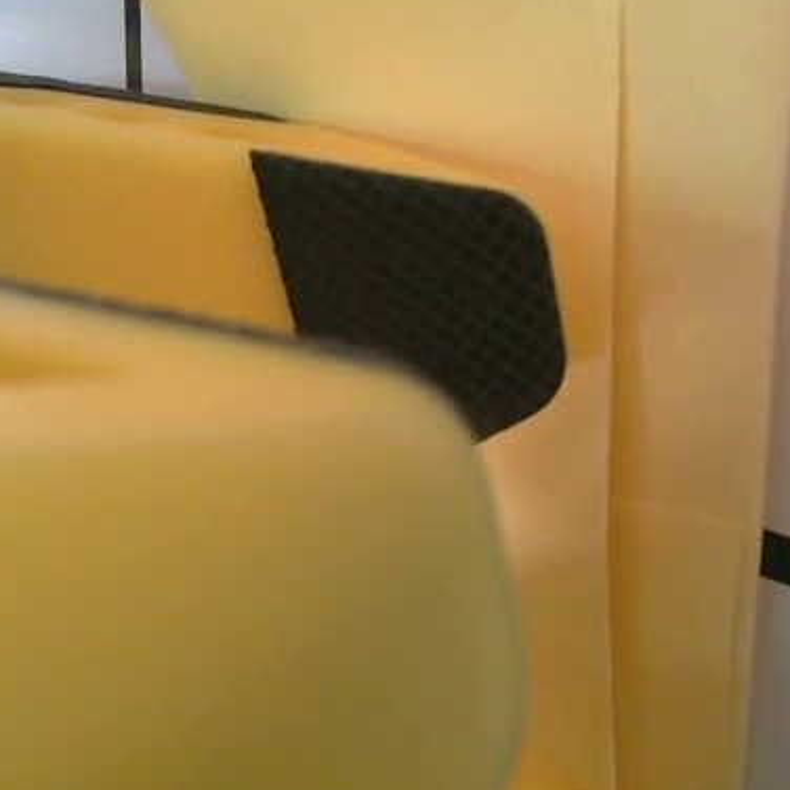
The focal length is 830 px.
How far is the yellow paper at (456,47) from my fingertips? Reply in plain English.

The distance separating the yellow paper at (456,47) from the fingertips is 7.4 centimeters.

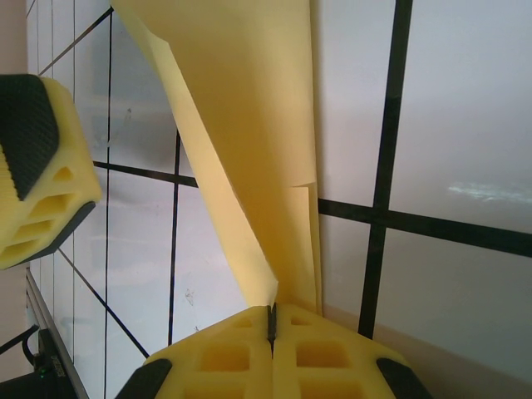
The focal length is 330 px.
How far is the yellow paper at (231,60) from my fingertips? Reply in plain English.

The distance separating the yellow paper at (231,60) from the fingertips is 8.2 centimeters.

